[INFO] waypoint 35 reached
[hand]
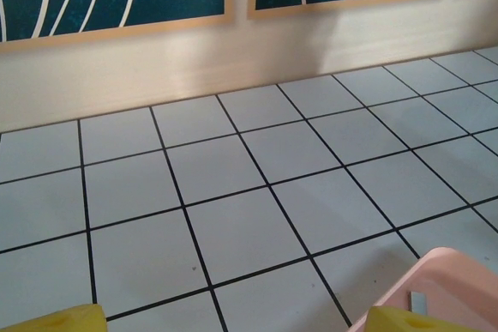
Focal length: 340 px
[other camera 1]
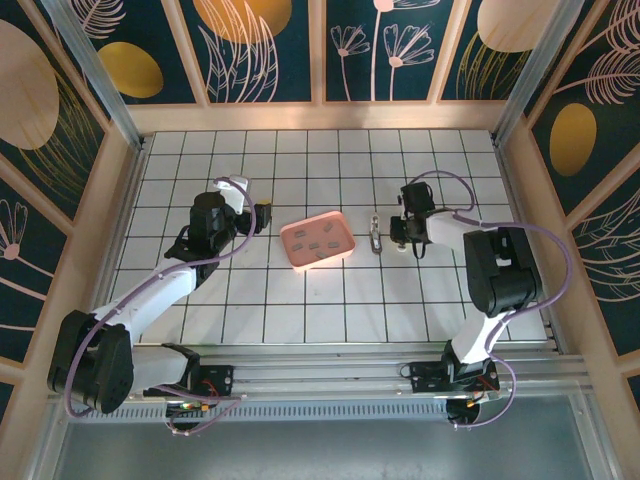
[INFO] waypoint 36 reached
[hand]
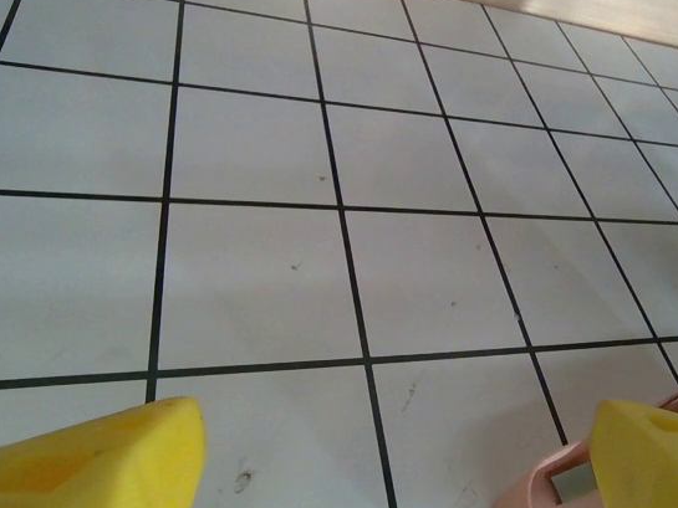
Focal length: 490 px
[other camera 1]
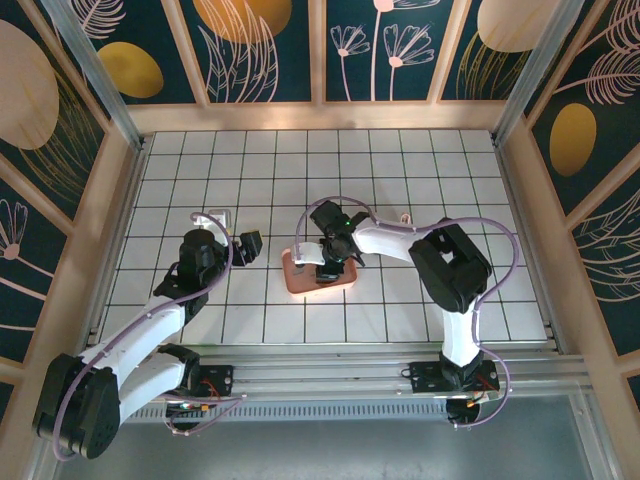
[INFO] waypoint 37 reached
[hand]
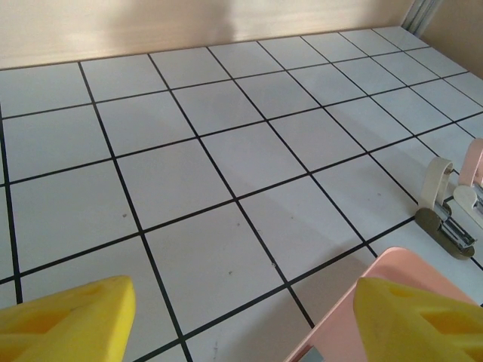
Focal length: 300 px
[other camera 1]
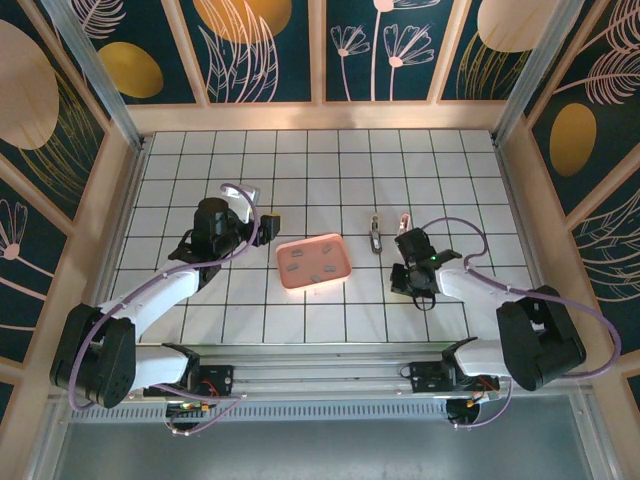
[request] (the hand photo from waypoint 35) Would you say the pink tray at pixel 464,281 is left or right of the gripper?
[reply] Right.
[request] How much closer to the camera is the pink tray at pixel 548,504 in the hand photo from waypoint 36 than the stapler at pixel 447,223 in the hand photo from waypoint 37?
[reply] 7.9cm.
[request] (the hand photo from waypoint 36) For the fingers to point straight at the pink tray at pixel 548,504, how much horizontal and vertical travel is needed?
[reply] Right: 7.3cm, down: 14.2cm.
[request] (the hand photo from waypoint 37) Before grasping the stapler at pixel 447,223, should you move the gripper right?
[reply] Yes.
